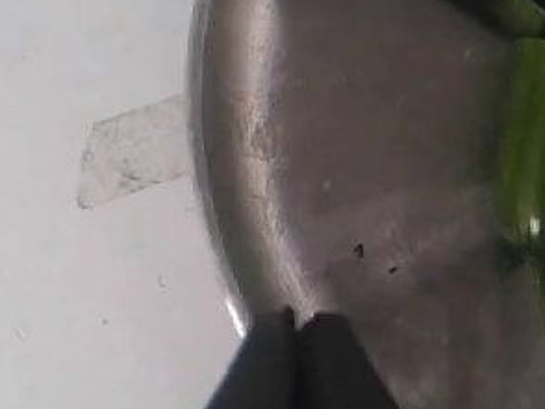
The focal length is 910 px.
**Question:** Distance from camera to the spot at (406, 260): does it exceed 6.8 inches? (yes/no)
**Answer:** yes

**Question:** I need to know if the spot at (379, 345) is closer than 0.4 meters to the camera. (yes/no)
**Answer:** yes

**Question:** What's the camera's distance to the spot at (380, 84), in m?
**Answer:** roughly 0.243 meters

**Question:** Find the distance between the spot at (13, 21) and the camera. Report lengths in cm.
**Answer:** roughly 23.5 centimeters

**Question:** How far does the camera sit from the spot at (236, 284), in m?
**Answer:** roughly 0.230 meters

